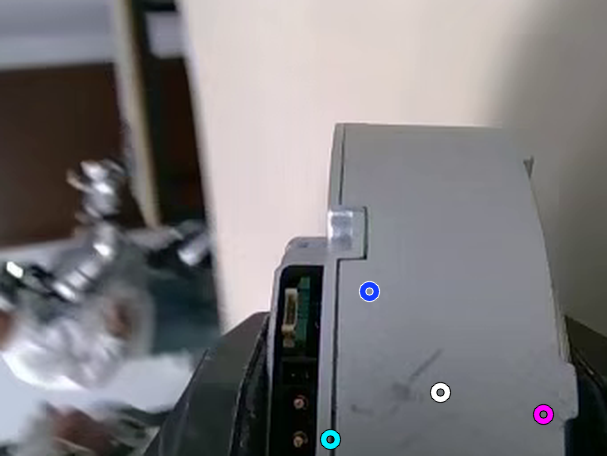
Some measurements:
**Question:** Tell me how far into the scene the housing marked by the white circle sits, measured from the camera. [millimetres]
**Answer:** Looks like 69 mm.

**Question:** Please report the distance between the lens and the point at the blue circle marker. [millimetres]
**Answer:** Somewhere near 75 mm.

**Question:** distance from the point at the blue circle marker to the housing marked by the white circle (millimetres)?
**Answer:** I'd say 13 mm.

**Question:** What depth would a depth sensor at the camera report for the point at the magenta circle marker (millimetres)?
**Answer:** Roughly 67 mm from the viewpoint.

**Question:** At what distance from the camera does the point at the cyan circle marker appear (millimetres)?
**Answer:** 68 mm or so.

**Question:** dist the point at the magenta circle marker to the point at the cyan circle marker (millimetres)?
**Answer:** Estimated: 21 mm.

